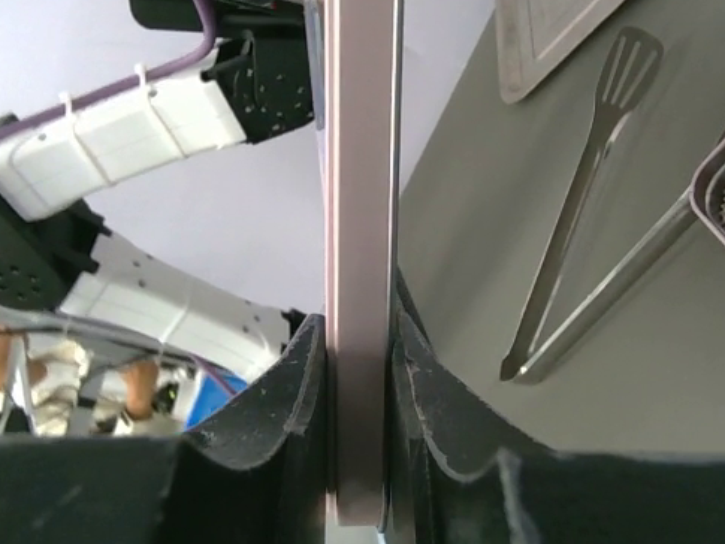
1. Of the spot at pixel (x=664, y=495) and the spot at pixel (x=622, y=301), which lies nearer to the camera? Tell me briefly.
The spot at pixel (x=664, y=495) is in front.
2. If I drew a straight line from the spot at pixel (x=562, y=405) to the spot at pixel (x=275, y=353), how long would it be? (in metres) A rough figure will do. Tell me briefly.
Around 0.27 m.
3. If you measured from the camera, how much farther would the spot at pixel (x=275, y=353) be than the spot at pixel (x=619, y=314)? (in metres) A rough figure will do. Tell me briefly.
0.18 m behind.
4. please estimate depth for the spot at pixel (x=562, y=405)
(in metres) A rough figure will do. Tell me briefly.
Its depth is about 0.41 m.
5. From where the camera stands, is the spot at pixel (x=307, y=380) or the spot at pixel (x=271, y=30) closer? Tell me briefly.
Should be the spot at pixel (x=307, y=380).
